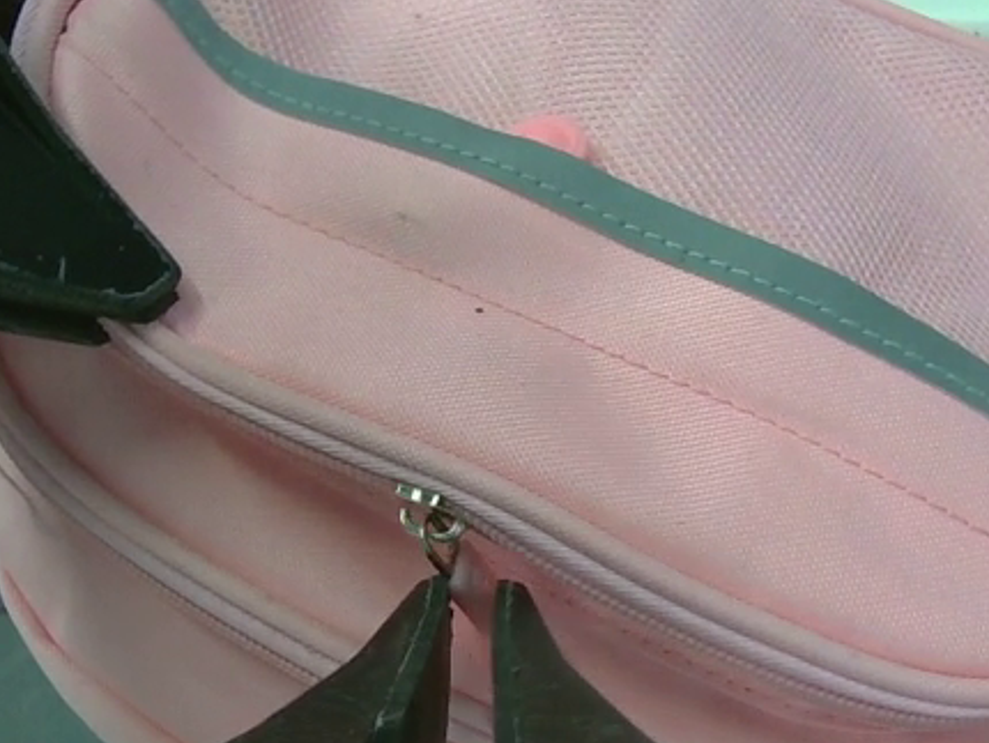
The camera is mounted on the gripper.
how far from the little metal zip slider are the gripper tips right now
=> Approximately 1.7 centimeters.
